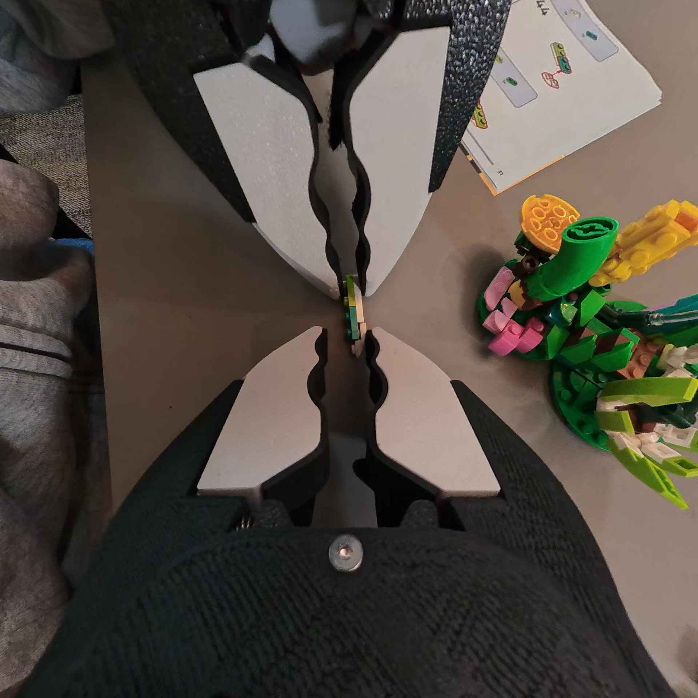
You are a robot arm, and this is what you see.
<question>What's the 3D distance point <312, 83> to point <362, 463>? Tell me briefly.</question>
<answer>Best guess: 8.4 inches.</answer>
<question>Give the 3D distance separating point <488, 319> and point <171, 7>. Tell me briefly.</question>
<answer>Best guess: 5.8 inches.</answer>
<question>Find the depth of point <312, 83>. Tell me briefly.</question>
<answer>Approximately 6.7 inches.</answer>
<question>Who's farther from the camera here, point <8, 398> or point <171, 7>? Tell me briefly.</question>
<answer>Point <8, 398>, by depth.</answer>
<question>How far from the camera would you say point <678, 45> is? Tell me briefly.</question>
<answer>7.3 inches or so.</answer>
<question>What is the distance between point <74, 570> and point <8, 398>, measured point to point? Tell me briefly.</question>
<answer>Best guess: 5.0 inches.</answer>
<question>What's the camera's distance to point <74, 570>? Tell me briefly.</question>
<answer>About 6.7 inches.</answer>
